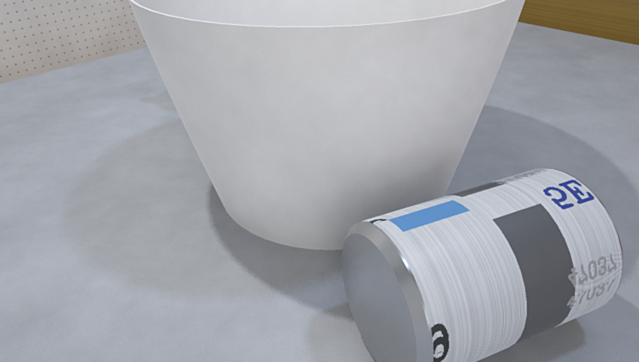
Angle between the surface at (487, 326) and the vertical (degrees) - 12 degrees
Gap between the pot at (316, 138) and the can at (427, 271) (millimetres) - 29 mm
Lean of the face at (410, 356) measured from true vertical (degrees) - 0 degrees
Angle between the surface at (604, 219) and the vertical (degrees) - 52 degrees
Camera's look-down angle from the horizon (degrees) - 32 degrees
